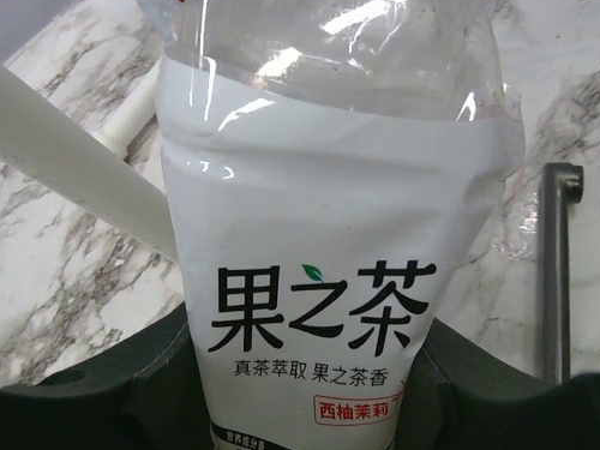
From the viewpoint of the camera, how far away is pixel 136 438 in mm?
71

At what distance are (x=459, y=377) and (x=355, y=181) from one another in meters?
0.034

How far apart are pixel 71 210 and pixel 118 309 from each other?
0.112 m

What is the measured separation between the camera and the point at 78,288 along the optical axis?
39.0cm

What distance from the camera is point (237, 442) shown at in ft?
0.339

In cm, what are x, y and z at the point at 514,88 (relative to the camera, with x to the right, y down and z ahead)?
(15.6, -9.9, 33.2)

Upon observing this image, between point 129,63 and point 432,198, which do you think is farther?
point 129,63

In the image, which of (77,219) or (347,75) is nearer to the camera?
(347,75)

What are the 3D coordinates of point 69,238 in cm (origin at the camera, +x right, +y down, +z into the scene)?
(-19.7, 1.1, 41.3)

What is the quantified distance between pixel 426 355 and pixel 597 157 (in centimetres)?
28.0

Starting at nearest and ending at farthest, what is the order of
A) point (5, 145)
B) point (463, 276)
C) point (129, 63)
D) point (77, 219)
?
1. point (5, 145)
2. point (463, 276)
3. point (77, 219)
4. point (129, 63)

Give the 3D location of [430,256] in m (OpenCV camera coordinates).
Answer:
(0.022, 0.005, 0.079)

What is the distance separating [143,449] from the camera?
7.4cm

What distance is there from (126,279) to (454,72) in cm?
34.8

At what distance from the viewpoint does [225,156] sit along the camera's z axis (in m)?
0.076

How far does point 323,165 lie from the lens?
0.074 metres

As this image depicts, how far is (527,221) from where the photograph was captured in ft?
0.967

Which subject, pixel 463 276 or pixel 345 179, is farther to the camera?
pixel 463 276

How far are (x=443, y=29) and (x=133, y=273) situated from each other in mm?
343

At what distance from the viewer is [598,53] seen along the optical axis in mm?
321

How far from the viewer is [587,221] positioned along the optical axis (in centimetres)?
28.3

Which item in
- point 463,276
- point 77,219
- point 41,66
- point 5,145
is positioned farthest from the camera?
point 41,66

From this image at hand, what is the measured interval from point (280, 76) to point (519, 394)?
2.24 inches
